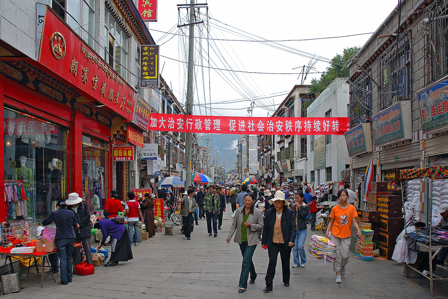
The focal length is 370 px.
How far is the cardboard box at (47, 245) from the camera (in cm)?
688.7
